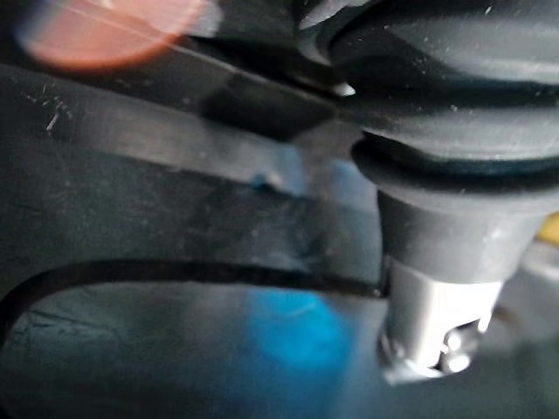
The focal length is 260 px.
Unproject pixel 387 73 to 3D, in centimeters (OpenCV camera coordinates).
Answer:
(2.7, -3.9, 7.3)

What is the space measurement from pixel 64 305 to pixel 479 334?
21.8 cm

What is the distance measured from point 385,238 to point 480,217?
0.124 ft

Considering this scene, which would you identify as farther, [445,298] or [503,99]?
[445,298]

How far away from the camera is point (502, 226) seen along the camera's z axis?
83mm

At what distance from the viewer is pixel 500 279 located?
0.331 ft

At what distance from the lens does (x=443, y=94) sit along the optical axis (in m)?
0.064

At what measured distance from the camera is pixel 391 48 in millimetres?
65

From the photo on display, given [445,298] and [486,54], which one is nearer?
[486,54]

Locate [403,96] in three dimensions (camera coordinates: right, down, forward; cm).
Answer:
(3.1, -3.2, 7.0)

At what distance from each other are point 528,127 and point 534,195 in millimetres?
21

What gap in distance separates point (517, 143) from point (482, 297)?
0.069m

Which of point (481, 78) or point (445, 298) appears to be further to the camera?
point (445, 298)

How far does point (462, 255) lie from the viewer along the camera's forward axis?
9.3cm

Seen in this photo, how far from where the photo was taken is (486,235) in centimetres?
8.5

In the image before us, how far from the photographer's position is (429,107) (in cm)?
6.5

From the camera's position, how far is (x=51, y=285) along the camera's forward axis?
143 millimetres

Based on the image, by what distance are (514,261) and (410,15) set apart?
9.1 centimetres

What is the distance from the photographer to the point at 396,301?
124mm

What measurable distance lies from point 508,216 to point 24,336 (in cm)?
21.3

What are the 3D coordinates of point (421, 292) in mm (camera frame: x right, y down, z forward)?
(55, 31, 109)
